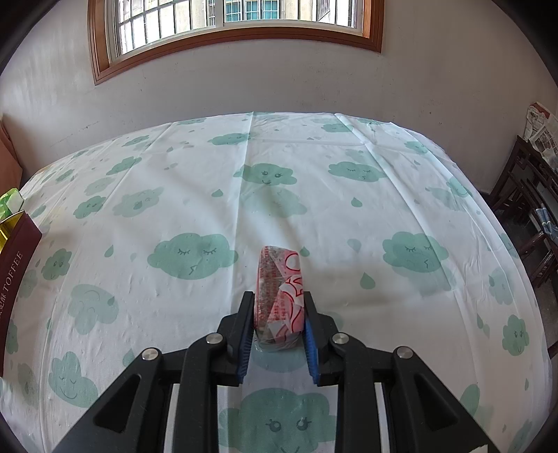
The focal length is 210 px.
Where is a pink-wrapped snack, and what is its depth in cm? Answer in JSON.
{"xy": [279, 296], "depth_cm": 9.9}
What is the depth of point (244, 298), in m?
0.10
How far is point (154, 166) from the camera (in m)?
0.25
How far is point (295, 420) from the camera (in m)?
0.08
